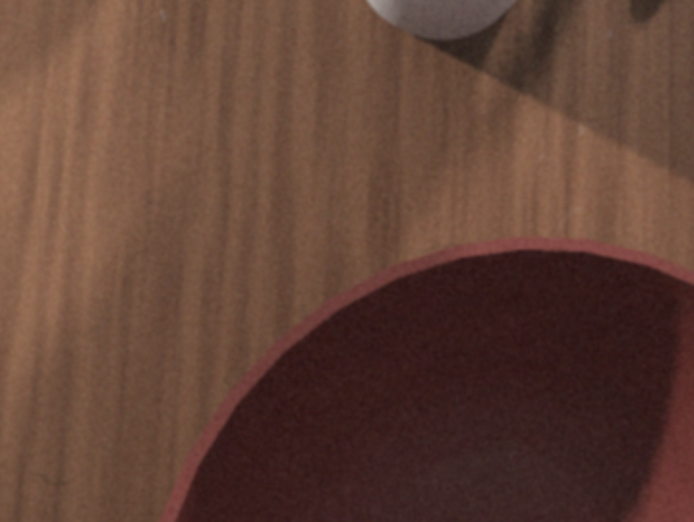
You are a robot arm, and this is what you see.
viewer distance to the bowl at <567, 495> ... 26 centimetres
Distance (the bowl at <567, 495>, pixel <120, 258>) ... 15 centimetres
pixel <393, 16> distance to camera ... 27 centimetres
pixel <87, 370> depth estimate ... 26 centimetres
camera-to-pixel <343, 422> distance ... 24 centimetres
